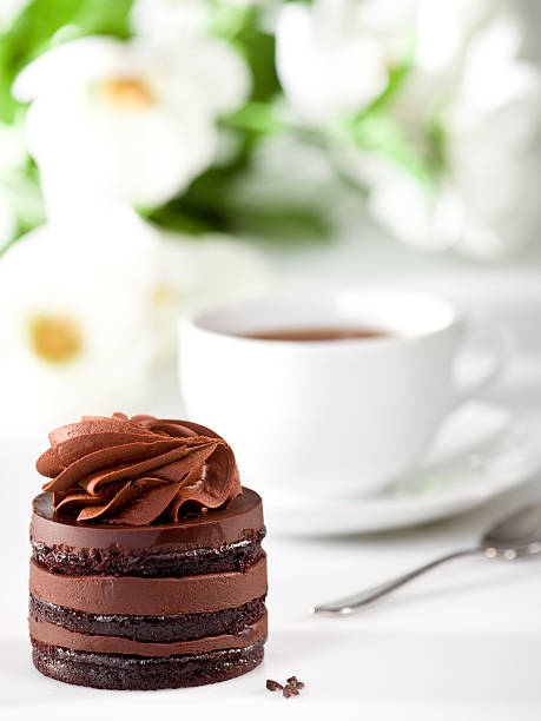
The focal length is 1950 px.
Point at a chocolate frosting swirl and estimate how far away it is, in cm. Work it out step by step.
Position in the image: (137, 470)
Edge pixels: (35, 465), (238, 475)
Apparent size = √((238 − 35)² + (475 − 465)²) = 203 px
Actual size ≈ 5.7 cm
Distance from the camera = focal length × actual size / apparent size = 1950 × 5.7 / 203 = 54.8 cm
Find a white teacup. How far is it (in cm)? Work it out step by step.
Position in the image: (325, 387)
Edge pixels: (184, 396), (493, 377)
Apparent size = √((493 − 184)² + (396 − 377)²) = 310 px
Actual size ≈ 10.8 cm
Distance from the camera = focal length × actual size / apparent size = 1950 × 10.8 / 310 = 67.9 cm
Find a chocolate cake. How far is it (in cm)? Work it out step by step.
Position in the image: (145, 557)
Edge pixels: (121, 414), (162, 687)
Apparent size = √((162 − 121)² + (687 − 414)²) = 276 px
Actual size ≈ 7.7 cm
Distance from the camera = focal length × actual size / apparent size = 1950 × 7.7 / 276 = 54.4 cm
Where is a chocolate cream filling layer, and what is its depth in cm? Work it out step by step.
Position in the image: (150, 591)
Edge pixels: (32, 591), (265, 589)
Apparent size = √((265 − 32)² + (591 − 589)²) = 233 px
Actual size ≈ 6.5 cm
Distance from the camera = focal length × actual size / apparent size = 1950 × 6.5 / 233 = 54.4 cm
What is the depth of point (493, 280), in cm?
95.2
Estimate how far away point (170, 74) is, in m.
0.754
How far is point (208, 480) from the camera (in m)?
0.556
